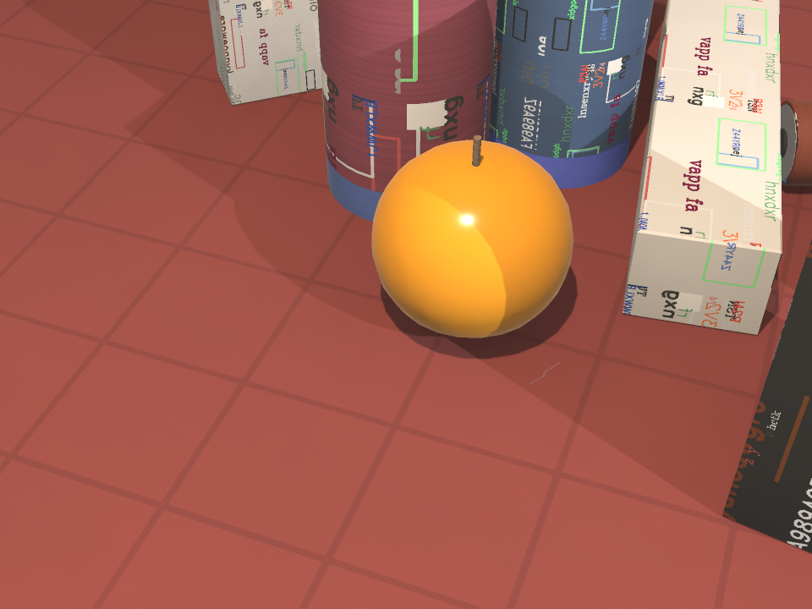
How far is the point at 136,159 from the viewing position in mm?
460

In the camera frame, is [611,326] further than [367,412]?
Yes

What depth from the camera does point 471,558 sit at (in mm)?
321

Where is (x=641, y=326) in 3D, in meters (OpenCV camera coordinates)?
(0.081, 0.008, 0.389)

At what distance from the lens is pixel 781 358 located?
0.930 ft

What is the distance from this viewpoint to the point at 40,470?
343 mm

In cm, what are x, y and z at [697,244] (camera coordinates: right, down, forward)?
(9.5, -1.9, 36.6)

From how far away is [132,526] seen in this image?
1.078 ft

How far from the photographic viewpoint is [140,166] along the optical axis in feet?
1.50

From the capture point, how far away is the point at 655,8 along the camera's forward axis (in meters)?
0.55

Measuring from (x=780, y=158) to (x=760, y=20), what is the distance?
0.10m

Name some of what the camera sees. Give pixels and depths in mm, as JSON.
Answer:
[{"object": "box", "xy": [710, 169], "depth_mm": 391}]

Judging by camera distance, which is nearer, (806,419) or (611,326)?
(806,419)

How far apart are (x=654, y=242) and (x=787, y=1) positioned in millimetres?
252

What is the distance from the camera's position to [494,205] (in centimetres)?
34.5

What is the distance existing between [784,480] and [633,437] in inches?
2.17

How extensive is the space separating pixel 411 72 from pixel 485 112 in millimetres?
43

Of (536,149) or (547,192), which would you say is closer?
(547,192)
